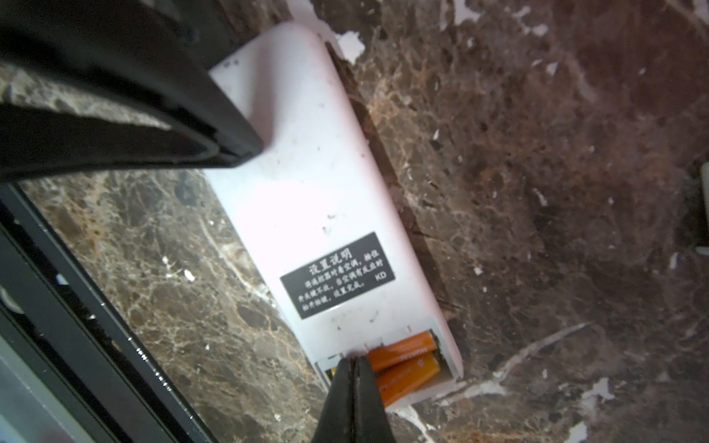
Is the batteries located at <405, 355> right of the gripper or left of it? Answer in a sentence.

I'm going with right.

